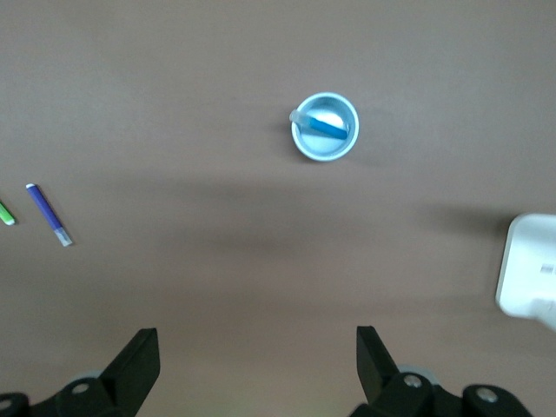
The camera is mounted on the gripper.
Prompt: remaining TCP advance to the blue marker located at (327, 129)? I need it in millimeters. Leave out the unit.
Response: 348

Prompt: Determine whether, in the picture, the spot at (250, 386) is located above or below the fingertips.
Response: Below.

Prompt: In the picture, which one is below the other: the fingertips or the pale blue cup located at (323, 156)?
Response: The fingertips.

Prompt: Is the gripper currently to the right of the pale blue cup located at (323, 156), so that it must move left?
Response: No.

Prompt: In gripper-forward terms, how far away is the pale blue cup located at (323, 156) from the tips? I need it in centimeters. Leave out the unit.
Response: 32.7

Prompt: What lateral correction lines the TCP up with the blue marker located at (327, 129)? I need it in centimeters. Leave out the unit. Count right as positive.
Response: +8.3

